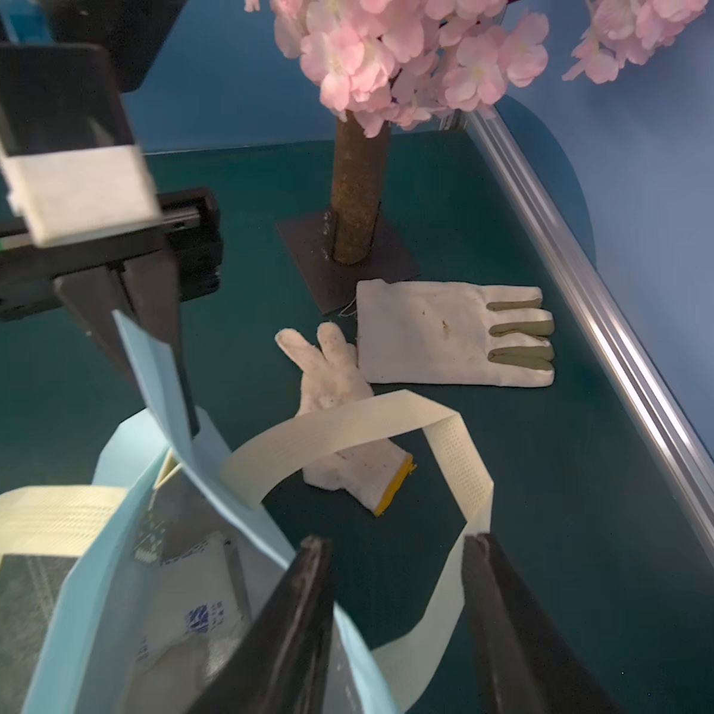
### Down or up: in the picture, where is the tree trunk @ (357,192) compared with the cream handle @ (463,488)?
Up.

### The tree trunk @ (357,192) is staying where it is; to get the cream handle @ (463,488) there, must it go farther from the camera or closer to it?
Farther.

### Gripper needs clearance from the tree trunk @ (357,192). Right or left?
Right.

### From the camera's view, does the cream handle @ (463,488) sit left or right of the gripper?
Right.

